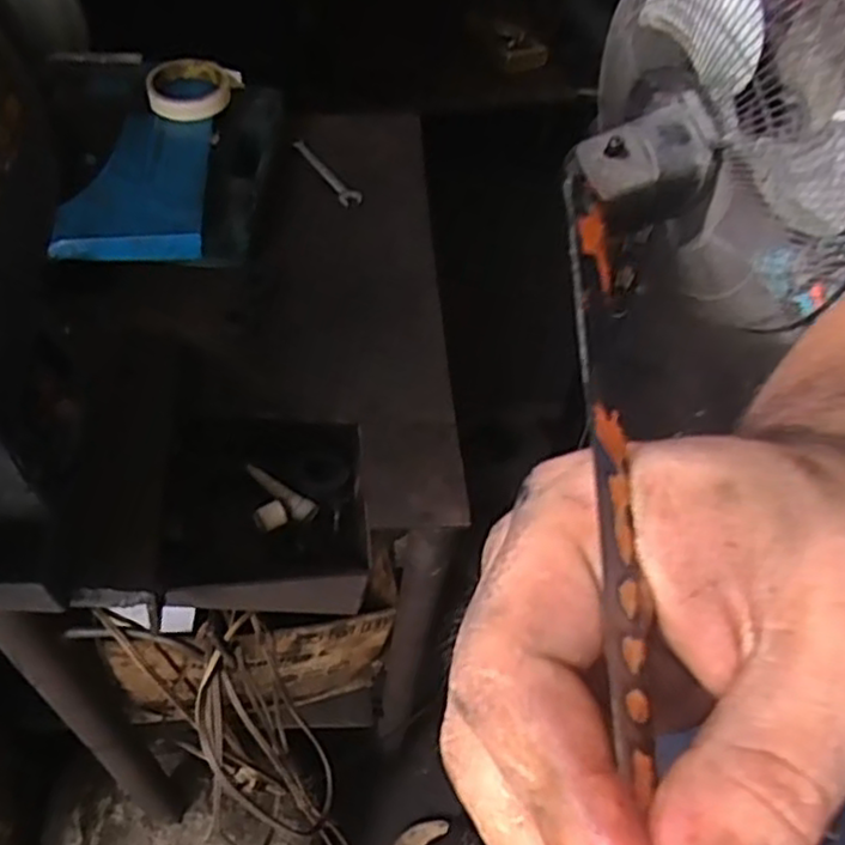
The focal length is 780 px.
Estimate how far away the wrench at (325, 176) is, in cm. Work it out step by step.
Edges: (292, 143), (359, 205)
True size parallel to the image plane ≈ 10.9 cm
Size in pixels = sqrt((359 - 292)^2 + (205 - 143)^2) = 91 px
Distance = focal length * true size / size in pixels = 780 * 10.9 / 91 = 93.4 cm
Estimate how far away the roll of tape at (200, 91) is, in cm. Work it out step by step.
Edges: (145, 86), (243, 86)
True size parallel to the image plane ≈ 10.9 cm
Size in pixels = 243 - 145 = 98 px
Distance = focal length * true size / size in pixels = 780 * 10.9 / 98 = 86.8 cm
